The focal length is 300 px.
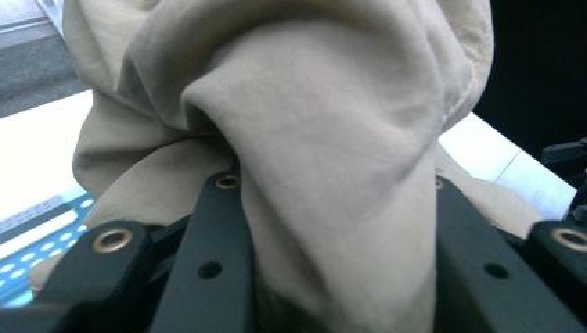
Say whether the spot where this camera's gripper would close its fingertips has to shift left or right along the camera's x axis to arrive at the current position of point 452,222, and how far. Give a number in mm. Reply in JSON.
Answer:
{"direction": "right", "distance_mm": 32}

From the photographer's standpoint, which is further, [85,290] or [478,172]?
[478,172]

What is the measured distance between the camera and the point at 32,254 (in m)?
0.29

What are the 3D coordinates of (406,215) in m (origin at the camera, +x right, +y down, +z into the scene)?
(0.023, 0.010, 0.061)

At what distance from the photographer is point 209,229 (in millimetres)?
68

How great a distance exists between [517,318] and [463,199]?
0.118 ft

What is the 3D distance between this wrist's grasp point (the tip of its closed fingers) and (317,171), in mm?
49

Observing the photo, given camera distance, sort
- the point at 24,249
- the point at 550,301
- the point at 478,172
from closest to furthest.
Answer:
the point at 550,301 → the point at 24,249 → the point at 478,172

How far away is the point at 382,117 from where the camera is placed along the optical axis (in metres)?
0.06

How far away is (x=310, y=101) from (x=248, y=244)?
3.3 centimetres

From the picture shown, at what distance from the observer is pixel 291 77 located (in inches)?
2.42

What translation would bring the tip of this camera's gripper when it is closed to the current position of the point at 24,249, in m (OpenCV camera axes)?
(-0.265, 0.084, 0.180)

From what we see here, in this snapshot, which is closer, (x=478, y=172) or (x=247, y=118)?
(x=247, y=118)

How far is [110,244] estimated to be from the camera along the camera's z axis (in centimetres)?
6.5

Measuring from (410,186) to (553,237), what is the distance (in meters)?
0.03

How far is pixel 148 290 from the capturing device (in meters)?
0.07

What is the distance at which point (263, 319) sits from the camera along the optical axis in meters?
0.07

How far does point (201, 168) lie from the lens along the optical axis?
9.7 centimetres

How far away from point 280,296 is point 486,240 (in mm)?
45

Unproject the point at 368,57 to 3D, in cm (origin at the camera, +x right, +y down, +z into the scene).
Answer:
(1.6, -2.3, 6.2)

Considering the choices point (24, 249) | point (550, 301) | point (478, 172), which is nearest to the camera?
point (550, 301)

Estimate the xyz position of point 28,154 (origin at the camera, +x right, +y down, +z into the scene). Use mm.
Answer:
(-305, -14, 343)

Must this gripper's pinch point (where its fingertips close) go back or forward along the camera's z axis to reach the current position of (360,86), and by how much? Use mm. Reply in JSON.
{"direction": "back", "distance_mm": 46}

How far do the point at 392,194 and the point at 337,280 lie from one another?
2.0 centimetres

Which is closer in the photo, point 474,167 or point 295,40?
point 295,40

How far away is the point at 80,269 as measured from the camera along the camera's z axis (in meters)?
0.06

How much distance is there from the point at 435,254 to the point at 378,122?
0.03 metres
